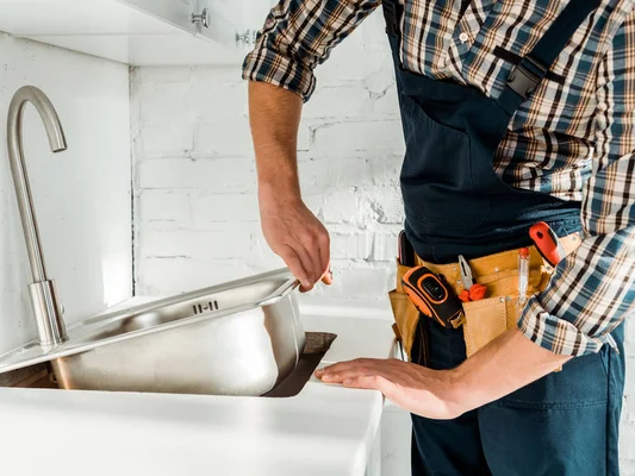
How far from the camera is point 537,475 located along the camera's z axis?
1.09 meters

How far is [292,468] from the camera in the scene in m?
0.85

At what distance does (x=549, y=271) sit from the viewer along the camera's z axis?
3.48ft

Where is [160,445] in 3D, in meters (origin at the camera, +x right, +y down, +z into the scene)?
(-0.19, 0.25, 0.92)

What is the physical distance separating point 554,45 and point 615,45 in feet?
0.33

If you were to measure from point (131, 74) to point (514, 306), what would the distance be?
117 cm

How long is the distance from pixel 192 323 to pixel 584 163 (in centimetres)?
61

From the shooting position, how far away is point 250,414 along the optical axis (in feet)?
3.34

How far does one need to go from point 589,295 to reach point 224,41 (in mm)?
860

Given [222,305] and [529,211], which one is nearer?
[529,211]

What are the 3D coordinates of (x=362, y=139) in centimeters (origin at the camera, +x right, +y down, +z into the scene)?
(11, -23, 177)

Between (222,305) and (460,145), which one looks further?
(222,305)

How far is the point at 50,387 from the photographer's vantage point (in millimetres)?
1348

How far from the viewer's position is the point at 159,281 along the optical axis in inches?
75.0

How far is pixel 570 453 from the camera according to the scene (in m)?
1.07

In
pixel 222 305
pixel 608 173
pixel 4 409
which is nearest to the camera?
pixel 608 173

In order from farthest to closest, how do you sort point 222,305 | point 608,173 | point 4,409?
point 222,305, point 4,409, point 608,173

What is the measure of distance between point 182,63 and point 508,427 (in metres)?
1.14

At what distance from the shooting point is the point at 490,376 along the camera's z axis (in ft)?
3.18

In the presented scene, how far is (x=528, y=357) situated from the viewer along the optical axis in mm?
951

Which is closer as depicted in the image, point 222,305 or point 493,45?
point 493,45

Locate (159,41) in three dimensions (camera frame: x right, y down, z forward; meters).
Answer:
(-0.30, -0.37, 1.42)

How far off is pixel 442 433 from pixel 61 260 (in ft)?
2.72
